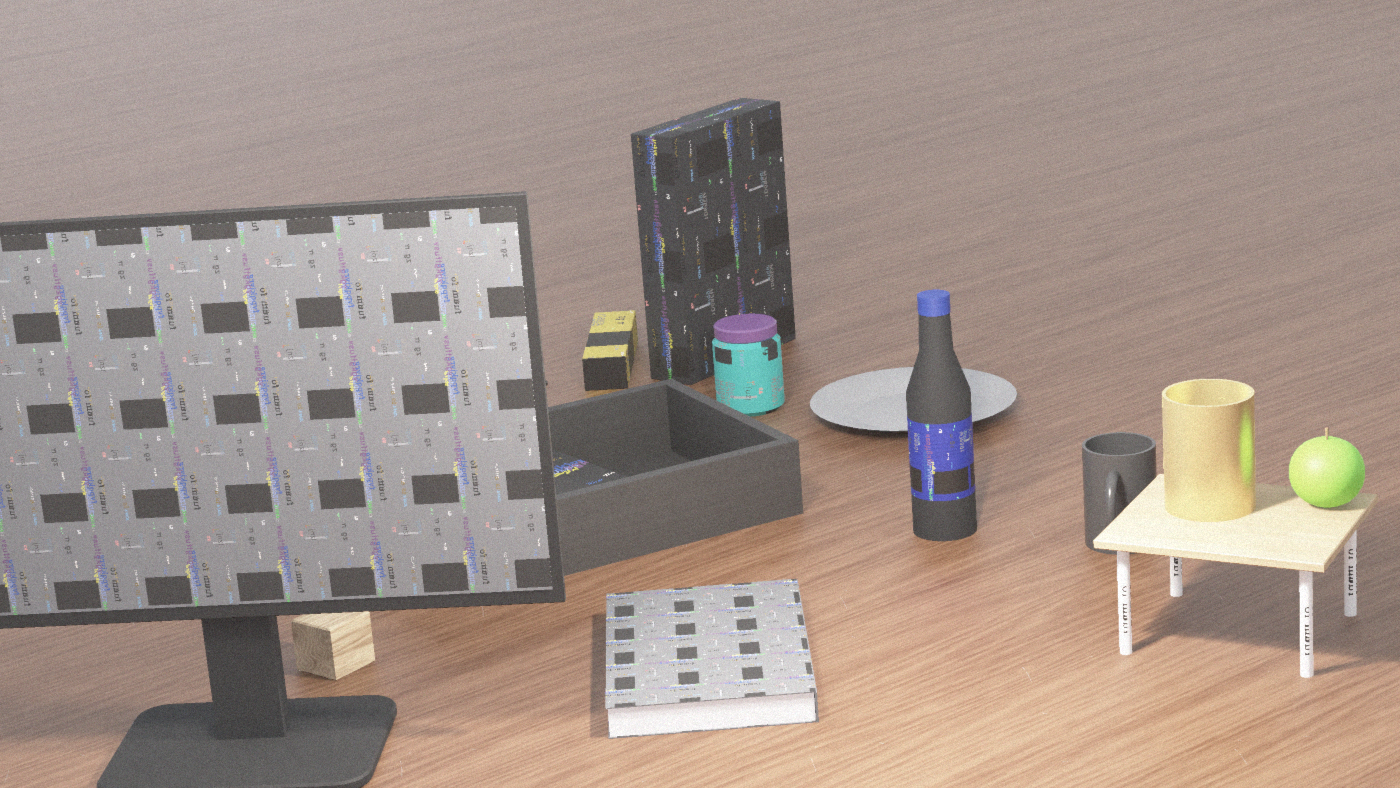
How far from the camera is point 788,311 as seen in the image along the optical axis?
3.23m

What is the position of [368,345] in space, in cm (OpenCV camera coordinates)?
(-25.4, -3.7, 212.8)

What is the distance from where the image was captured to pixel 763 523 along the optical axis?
104.86 inches

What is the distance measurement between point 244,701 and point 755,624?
0.43 meters

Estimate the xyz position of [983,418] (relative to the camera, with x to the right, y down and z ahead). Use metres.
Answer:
(0.292, 0.025, 2.860)

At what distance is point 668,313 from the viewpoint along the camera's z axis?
3094 mm

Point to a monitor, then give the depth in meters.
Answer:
[271,449], 2.159 meters

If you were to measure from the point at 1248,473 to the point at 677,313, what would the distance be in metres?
0.94

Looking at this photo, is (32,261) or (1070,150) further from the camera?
(1070,150)

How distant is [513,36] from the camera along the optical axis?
532.4 cm

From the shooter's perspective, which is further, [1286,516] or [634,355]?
[634,355]

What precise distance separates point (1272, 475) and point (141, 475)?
1.12m

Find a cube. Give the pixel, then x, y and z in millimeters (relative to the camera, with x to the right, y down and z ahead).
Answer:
(333, 643), at (-312, 213, 2363)

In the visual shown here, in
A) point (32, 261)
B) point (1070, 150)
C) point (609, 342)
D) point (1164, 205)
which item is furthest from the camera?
point (1070, 150)

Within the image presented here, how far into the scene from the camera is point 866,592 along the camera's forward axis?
247.7cm

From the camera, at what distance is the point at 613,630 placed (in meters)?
2.36

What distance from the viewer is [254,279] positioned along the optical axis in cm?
211.7

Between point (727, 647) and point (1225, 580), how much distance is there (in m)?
0.46

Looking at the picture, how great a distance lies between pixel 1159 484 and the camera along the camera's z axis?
2.38 m
